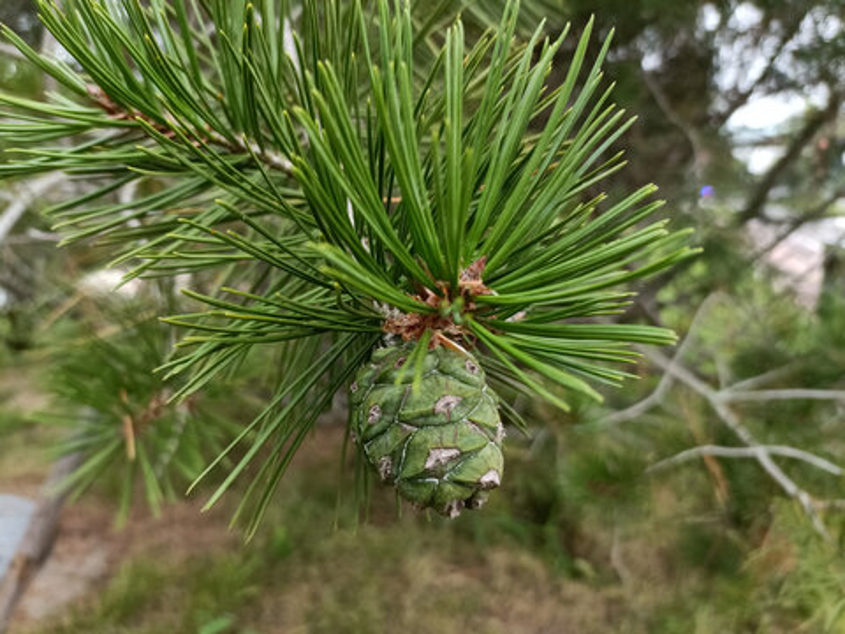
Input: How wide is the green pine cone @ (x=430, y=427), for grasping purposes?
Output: Approximately 4.6 centimeters.
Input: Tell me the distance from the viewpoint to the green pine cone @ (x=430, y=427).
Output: It's roughly 22.5 centimeters from the lens.
